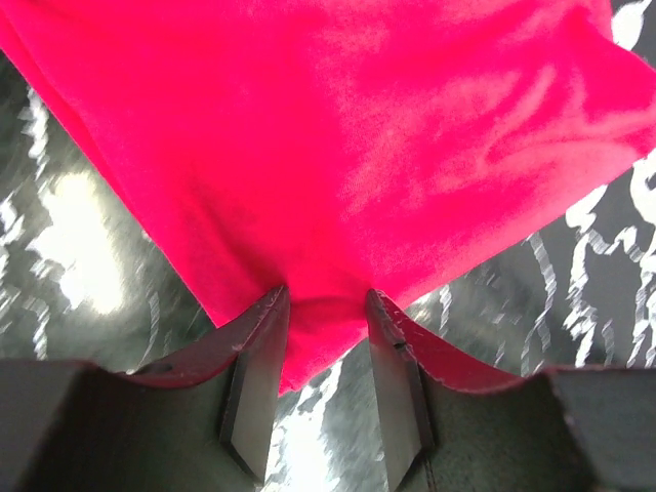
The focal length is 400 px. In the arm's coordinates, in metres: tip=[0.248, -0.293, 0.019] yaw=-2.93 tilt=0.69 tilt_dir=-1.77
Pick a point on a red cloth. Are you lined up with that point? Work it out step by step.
Red cloth: at (333, 149)
Spot straight below the gripper: (323, 301)
Offset right in the image ≈ 0.002 m
Offset up in the image ≈ 0.055 m
Image right, in the arm's axes = (cos(yaw), sin(yaw)) = (cos(-2.93), sin(-2.93)) = (-0.978, -0.210)
Image up, in the arm's axes = (-sin(yaw), cos(yaw)) = (0.210, -0.978)
Move = offset right · image right + offset up · image up = 0.002 · (-0.978, -0.210) + 0.055 · (0.210, -0.978) = (0.010, -0.054) m
Goal = tip + move = (0.248, -0.293) + (0.010, -0.054) = (0.258, -0.347) m
Length of the move = √(0.010² + (-0.054)²) = 0.055 m
Lined up (within 0.02 m)? 0.055 ≥ 0.02, so no
